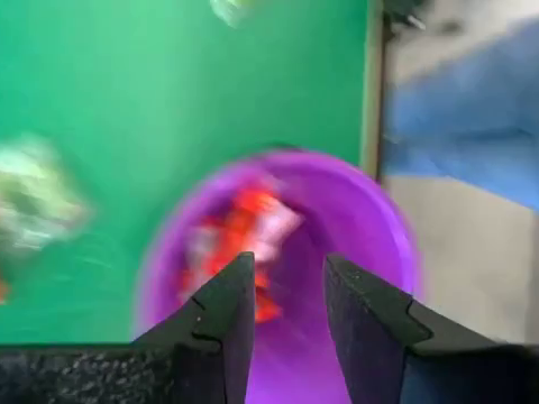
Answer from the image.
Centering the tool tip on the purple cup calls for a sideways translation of 5.4 cm right.
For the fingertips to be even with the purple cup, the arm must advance 13.1 cm.
